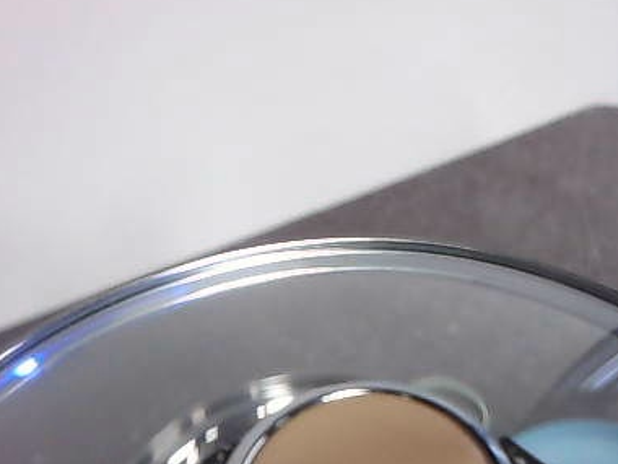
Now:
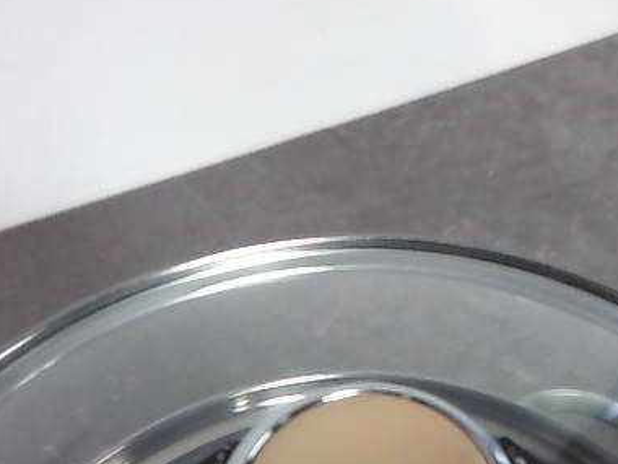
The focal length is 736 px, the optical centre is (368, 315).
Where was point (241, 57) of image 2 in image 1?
[251, 168]
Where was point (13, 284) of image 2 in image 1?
hidden
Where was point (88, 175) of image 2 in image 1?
[146, 256]
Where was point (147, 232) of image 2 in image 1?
hidden
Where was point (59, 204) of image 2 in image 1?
[125, 277]
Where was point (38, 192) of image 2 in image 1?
[111, 270]
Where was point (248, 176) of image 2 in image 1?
hidden
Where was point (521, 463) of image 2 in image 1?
on the gripper
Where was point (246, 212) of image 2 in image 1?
hidden
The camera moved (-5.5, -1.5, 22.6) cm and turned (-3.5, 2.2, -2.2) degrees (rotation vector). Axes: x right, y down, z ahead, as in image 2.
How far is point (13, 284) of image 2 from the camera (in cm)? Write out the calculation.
Same point in image 1: hidden, so can't triangulate
Depth by eye ≈ 53.5 cm
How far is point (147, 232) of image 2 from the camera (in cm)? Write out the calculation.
Same point in image 1: hidden, so can't triangulate
Depth by eye ≈ 58.1 cm
